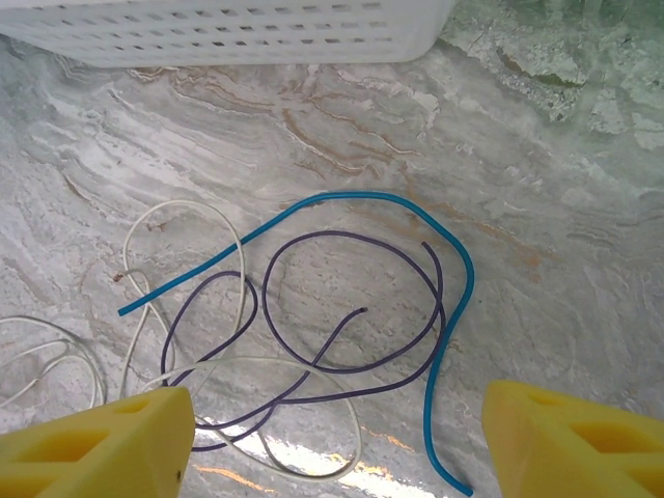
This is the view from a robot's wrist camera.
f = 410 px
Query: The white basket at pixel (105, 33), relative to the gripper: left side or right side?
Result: left
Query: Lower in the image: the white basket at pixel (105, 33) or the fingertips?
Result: the fingertips
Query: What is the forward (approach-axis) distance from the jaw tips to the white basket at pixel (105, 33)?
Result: 4.9 inches
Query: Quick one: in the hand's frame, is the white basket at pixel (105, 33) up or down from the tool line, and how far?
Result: up 3.2 inches
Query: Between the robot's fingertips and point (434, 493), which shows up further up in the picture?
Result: the robot's fingertips
